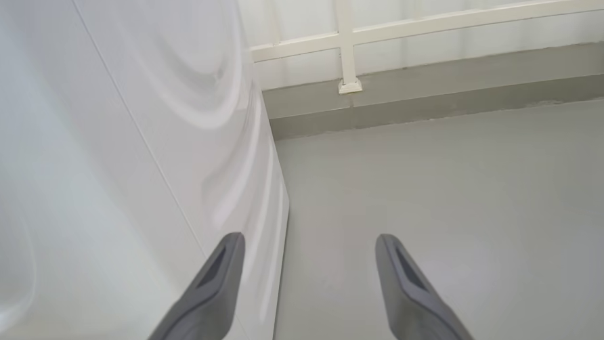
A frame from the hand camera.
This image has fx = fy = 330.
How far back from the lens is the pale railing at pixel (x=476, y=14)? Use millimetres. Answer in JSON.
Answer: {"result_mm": 1010}
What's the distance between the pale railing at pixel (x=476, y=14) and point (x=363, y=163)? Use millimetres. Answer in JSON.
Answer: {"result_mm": 557}
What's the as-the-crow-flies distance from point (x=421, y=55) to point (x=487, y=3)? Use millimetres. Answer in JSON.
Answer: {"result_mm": 231}
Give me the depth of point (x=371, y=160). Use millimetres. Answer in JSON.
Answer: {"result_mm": 890}
